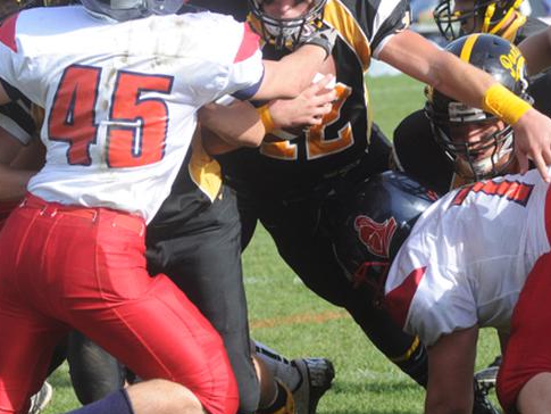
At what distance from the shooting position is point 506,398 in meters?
7.95

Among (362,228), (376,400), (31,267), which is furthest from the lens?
(376,400)

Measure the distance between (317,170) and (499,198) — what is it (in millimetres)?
2071

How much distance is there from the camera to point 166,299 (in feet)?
25.5

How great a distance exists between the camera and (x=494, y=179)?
28.9ft

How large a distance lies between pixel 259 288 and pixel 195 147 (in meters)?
7.65

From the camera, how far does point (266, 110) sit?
8432 mm

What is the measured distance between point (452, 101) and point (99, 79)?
1684 mm

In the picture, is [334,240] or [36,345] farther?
[334,240]

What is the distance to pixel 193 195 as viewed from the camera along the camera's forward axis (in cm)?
850

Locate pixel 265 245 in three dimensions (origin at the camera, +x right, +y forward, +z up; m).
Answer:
(-0.06, 19.00, -0.24)

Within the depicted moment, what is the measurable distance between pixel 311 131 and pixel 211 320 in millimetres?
1874

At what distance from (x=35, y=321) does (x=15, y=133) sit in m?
0.90

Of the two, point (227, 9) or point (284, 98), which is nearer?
point (284, 98)

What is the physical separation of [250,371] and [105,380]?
1080 mm

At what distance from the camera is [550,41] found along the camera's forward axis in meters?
11.7

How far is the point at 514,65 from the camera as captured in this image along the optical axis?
9097 millimetres

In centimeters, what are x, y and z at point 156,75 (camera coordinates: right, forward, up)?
(-30, 769, 34)

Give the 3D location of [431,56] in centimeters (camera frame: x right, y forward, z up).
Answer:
(47, 916, 46)

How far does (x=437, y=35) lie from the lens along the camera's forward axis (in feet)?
106

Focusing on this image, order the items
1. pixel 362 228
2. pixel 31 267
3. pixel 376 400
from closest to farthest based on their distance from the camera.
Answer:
pixel 31 267, pixel 362 228, pixel 376 400

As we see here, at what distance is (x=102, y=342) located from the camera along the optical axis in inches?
307

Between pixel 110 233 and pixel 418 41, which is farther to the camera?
pixel 418 41
